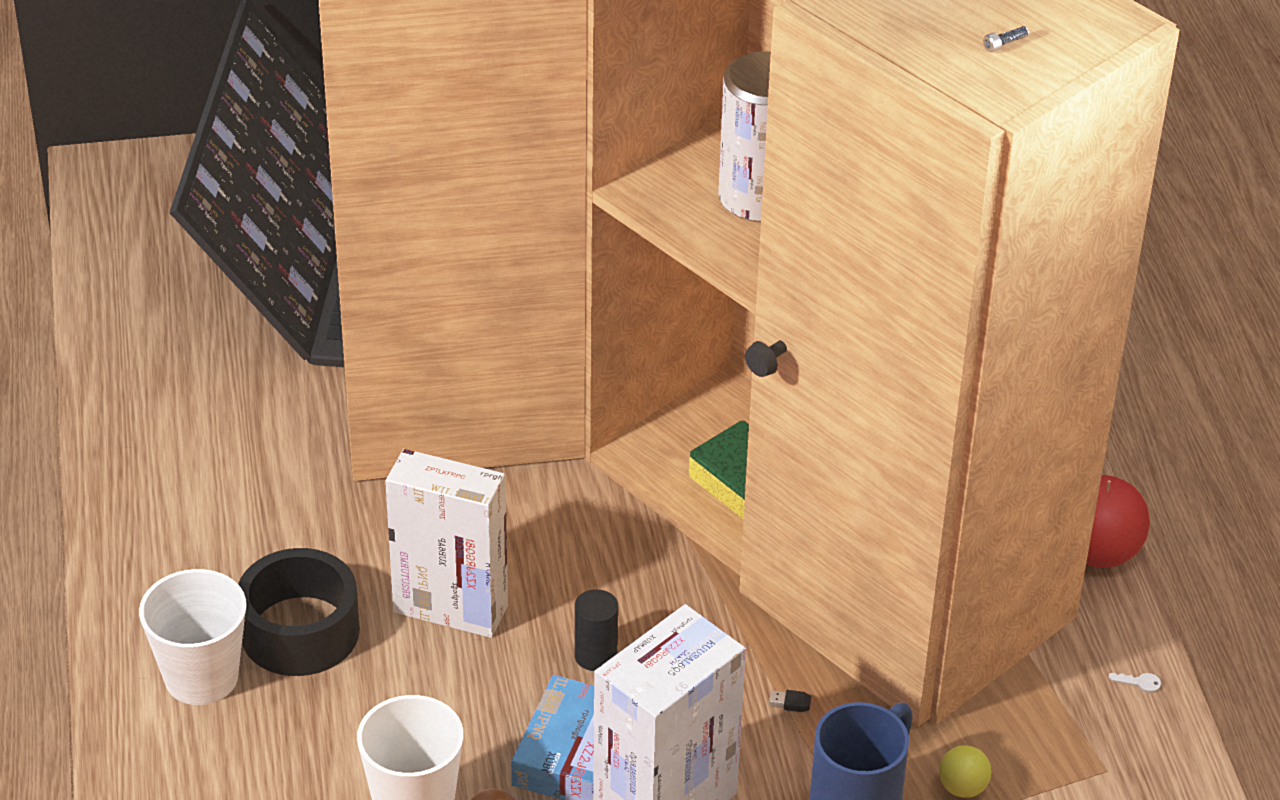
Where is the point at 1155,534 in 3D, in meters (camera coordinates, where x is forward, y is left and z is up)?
(3.773, -0.665, -0.174)

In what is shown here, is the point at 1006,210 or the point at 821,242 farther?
the point at 821,242

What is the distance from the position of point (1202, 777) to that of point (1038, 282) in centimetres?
47.0

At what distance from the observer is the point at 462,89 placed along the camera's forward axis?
222.6 cm

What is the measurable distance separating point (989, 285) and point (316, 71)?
101.5 centimetres

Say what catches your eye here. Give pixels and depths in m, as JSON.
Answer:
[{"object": "cylinder", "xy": [595, 628], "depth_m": 2.306}]

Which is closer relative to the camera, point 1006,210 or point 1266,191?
point 1006,210

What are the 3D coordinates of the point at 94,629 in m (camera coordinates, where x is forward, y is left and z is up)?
(2.365, 0.441, -0.186)

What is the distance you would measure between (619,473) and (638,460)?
23 millimetres

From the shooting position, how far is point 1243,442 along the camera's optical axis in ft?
12.799

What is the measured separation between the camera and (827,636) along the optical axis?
2.334 metres

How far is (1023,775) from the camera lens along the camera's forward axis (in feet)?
7.443

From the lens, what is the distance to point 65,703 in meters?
3.533

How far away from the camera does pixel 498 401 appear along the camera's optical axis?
245.3 cm

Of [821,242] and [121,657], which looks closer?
[821,242]

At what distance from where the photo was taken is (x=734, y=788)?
224.3 cm

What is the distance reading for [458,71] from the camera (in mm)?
2214

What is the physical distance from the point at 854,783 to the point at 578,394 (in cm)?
47.1
